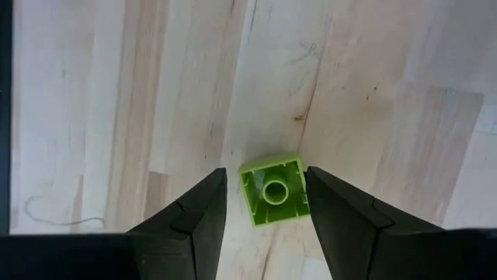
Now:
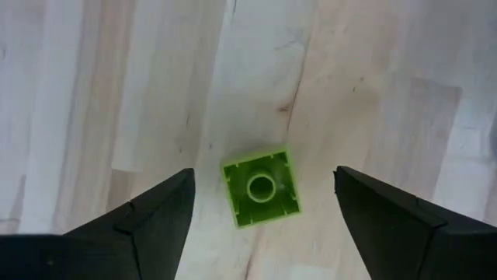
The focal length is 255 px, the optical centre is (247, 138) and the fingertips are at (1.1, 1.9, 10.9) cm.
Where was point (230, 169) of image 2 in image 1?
[247, 174]
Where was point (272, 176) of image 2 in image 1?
[285, 182]
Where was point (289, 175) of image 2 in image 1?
[300, 181]
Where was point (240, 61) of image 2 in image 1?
[258, 75]
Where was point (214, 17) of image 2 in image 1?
[233, 35]
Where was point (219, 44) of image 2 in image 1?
[238, 60]
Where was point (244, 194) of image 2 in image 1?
[260, 197]
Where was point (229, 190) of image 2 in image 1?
[246, 194]
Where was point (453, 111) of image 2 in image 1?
[474, 117]
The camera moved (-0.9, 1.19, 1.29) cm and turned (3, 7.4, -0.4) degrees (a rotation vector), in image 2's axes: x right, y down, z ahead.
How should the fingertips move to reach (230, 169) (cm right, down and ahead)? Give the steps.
Match in image 1: (247, 174)
Lens distortion: small
Corrected for the turn = (247, 174) rotated by (-3, -7.4, 0.4) degrees = (213, 188)
Parallax in y = 188 − 169 = 19 px
Pixels from centre = 188 − 138 = 50 px
Depth = (focal length × move down − pixels from centre × move ahead) ÷ parallax = (255 × 1.19 − 50 × 1.29) ÷ 19 = (303.45 − 64.5) ÷ 19 = 238.95 ÷ 19 = 12.6 cm
Right of the camera = (x − centre x) × depth ÷ focal length = (230 − 247) × 12.6 ÷ 255 = -0.8 cm
Down from the camera = (y − centre y) × depth ÷ focal length = (169 − 138) × 12.6 ÷ 255 = 1.5 cm
From the fingertips = (right, down, depth) − fingertips = (-0.8, 1.5, 12.6) − (1.1, 1.9, 10.9) = (-1.9, -0.4, 1.7) cm
If I closed now, would that point be between the fingertips? no
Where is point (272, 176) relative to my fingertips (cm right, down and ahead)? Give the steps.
Match in image 1: (285, 182)
Lens distortion: small
Corrected for the turn = (285, 182) rotated by (-3, -7.4, 0.4) degrees = (252, 196)
Parallax in x = 252 − 272 = -20 px
Pixels from centre = 252 − 247 = 5 px
Depth = (focal length × move right − pixels from centre × move ahead) ÷ parallax = (255 × (-0.9) − 5 × 1.29) ÷ (-20) = (-229.5 − 6.45) ÷ (-20) = -235.95 ÷ (-20) = 11.8 cm
Right of the camera = (x − centre x) × depth ÷ focal length = (272 − 247) × 11.8 ÷ 255 = 1.2 cm
Down from the camera = (y − centre y) × depth ÷ focal length = (176 − 138) × 11.8 ÷ 255 = 1.8 cm
From the fingertips = (right, down, depth) − fingertips = (1.2, 1.8, 11.8) − (1.1, 1.9, 10.9) = (0.1, -0.1, 0.9) cm
If I closed now, would that point be between the fingertips? maybe
